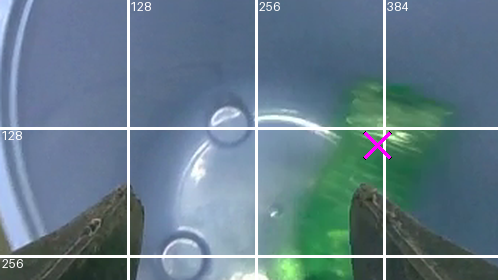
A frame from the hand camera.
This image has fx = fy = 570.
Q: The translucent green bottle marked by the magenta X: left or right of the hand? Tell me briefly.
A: Easy: right.
